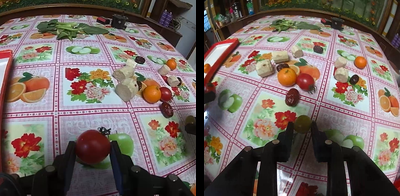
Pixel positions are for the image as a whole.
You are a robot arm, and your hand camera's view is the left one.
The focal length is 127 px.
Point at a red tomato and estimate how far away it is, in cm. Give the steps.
Location: (93, 146)
Endpoints: (75, 147), (110, 147)
Size in pixels = 110 - 75 = 35 px
Physical size ≈ 3.1 cm
Depth = focal length · physical size / size in pixels = 127 · 3.1 / 35 = 11.2 cm
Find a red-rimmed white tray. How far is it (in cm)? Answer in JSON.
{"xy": [5, 85], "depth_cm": 16.6}
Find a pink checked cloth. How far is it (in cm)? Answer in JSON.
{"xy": [93, 112], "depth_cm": 19.2}
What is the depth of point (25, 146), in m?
0.144
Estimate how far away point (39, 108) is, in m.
0.181
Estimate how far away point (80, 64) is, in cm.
25.6
